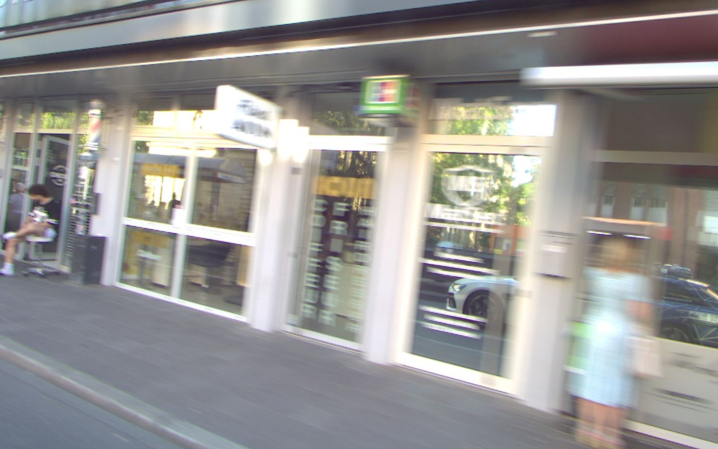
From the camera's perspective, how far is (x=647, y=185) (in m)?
5.09

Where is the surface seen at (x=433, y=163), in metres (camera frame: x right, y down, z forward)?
(0.78, -0.62, 5.43)

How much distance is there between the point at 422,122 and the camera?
17.8 feet

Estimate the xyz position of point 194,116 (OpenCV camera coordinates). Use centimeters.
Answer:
(-285, -179, 875)

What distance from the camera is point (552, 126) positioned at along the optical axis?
15.8 ft

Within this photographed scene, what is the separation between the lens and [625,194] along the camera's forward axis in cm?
518

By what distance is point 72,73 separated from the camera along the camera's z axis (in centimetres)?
706

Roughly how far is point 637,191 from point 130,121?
705 centimetres

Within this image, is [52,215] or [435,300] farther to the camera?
[435,300]

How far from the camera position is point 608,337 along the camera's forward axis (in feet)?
12.9

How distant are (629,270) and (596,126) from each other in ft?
4.55

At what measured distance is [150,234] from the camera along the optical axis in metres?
8.37

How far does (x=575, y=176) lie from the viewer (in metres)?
4.64

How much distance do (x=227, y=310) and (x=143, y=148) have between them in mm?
2959

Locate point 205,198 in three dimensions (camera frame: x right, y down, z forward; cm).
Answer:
(-286, -45, 936)

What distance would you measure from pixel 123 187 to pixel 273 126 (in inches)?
127

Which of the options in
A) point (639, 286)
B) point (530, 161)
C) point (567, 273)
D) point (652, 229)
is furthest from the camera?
point (530, 161)

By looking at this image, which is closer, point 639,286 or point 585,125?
point 639,286

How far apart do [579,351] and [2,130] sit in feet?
35.2

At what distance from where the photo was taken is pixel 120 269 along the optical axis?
25.8 feet

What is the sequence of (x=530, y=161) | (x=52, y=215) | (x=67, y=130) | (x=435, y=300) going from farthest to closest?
1. (x=435, y=300)
2. (x=67, y=130)
3. (x=52, y=215)
4. (x=530, y=161)

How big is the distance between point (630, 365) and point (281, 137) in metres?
4.39

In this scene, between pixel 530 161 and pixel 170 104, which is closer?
pixel 530 161
